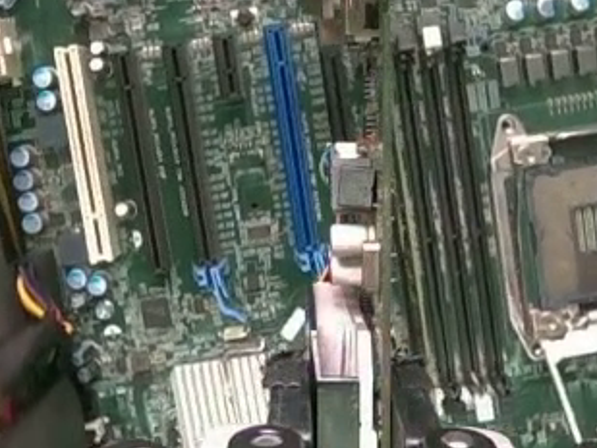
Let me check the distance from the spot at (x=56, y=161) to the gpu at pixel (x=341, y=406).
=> That's roughly 21 centimeters.
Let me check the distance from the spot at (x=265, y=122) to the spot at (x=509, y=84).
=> That's roughly 10 centimeters.
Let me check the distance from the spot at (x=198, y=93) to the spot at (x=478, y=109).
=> That's roughly 11 centimeters.
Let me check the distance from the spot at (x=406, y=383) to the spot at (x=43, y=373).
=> That's roughly 17 centimeters.
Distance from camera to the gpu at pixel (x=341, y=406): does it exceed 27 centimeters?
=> nope
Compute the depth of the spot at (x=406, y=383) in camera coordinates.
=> Its depth is about 14 centimeters.
